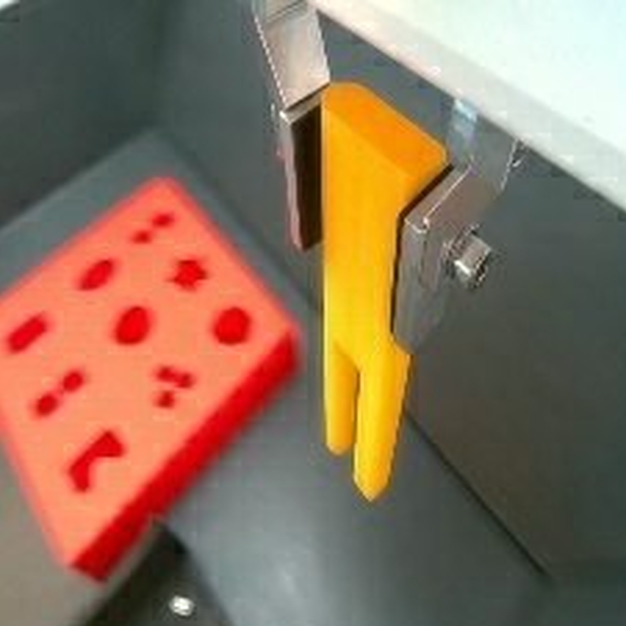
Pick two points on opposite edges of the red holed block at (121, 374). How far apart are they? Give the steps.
Physical size ≈ 23.5 cm
Edge pixels: (33, 273), (200, 465)
Apparent size = √((200 - 33)² + (465 - 273)²) = 254 px
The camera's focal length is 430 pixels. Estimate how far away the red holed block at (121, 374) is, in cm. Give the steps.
Depth = focal length · physical size / apparent size = 430 · 23.5 / 254 = 39.8 cm
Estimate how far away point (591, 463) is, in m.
0.325
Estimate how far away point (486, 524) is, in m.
0.376
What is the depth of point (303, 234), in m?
0.146
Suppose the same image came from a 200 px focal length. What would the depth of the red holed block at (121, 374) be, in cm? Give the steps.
Depth = focal length · physical size / apparent size = 200 · 23.5 / 254 = 18.5 cm
